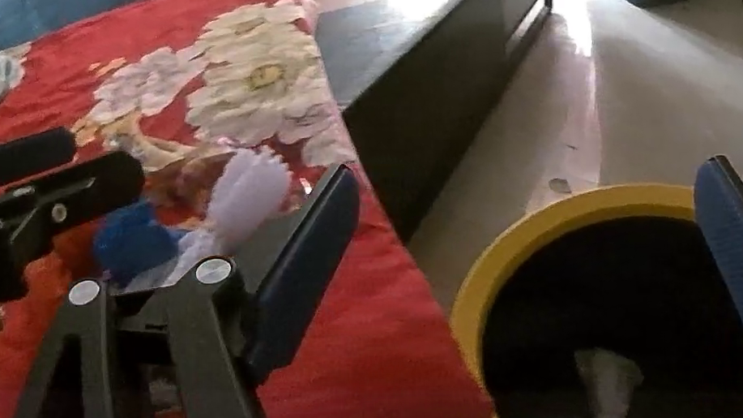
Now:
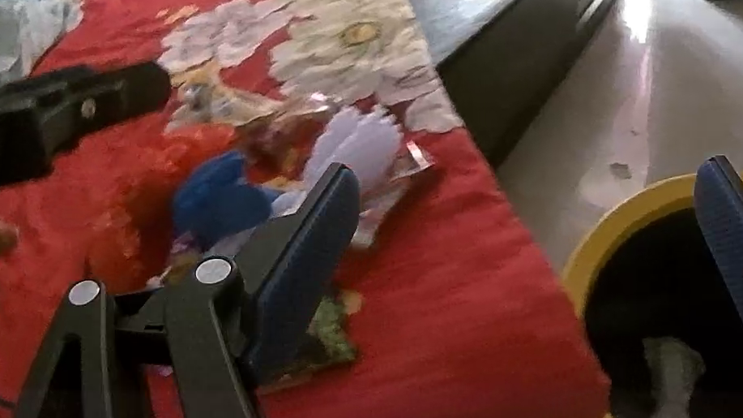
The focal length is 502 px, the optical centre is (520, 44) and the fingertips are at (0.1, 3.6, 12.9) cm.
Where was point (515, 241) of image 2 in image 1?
[395, 267]
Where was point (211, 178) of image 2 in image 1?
[124, 221]
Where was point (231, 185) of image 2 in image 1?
[143, 227]
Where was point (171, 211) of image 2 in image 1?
[92, 253]
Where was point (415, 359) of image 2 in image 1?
[304, 380]
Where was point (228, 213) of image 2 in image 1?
[140, 253]
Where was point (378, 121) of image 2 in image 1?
[268, 161]
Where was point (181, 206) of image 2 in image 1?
[99, 248]
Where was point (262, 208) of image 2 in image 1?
[170, 247]
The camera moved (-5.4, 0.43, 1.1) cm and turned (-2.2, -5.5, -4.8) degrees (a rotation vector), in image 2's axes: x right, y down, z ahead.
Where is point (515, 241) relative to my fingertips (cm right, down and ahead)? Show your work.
Same point in image 1: (395, 267)
Lens distortion: too large to triangulate
Estimated depth: about 26.8 cm
Right of the camera: about -0.3 cm
Down from the camera: about 11.1 cm
Offset = (right, down, depth) - fingertips = (-0.3, 11.1, 26.8) - (0.1, 3.6, 12.9) = (-0.4, 7.5, 13.9) cm
If I closed now, would that point be between the fingertips? no
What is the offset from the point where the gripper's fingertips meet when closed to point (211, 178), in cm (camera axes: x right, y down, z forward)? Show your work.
Same point in image 1: (124, 221)
Lens distortion: too large to triangulate
Estimated depth: about 23.2 cm
Right of the camera: about -17.1 cm
Down from the camera: about 7.4 cm
Offset = (right, down, depth) - fingertips = (-17.1, 7.4, 23.2) - (0.1, 3.6, 12.9) = (-17.2, 3.8, 10.3) cm
If I closed now, would that point be between the fingertips? no
